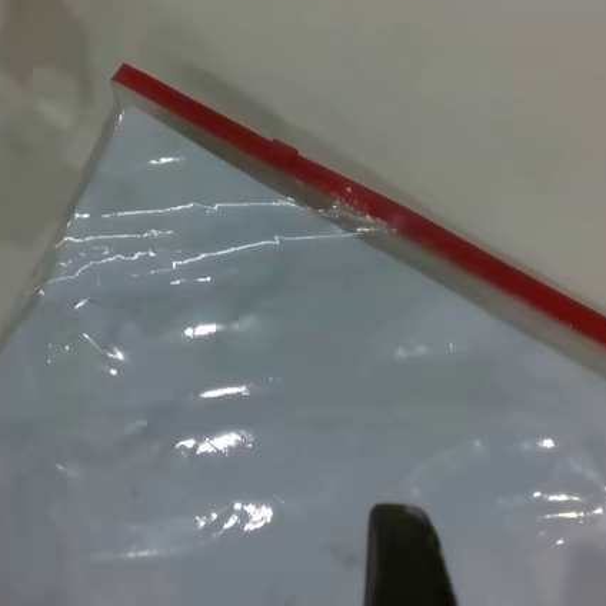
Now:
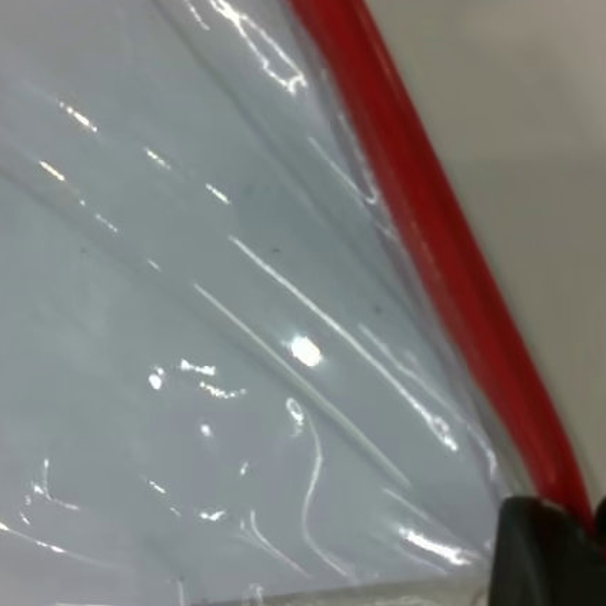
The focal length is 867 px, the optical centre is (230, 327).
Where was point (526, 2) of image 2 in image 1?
out of view
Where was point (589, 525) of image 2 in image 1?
on the gripper
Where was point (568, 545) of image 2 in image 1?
on the gripper
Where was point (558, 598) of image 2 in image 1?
on the gripper
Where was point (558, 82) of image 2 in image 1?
out of view
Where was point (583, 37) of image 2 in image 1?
out of view
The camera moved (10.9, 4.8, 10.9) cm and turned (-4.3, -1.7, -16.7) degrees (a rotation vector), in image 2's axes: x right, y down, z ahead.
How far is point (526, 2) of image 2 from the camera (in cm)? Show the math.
In image 1: out of view, so can't triangulate
Depth by eye ≈ 18.3 cm
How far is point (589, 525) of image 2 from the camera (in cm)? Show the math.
In image 1: it moves with the camera, so can't triangulate
Depth by eye ≈ 11.6 cm
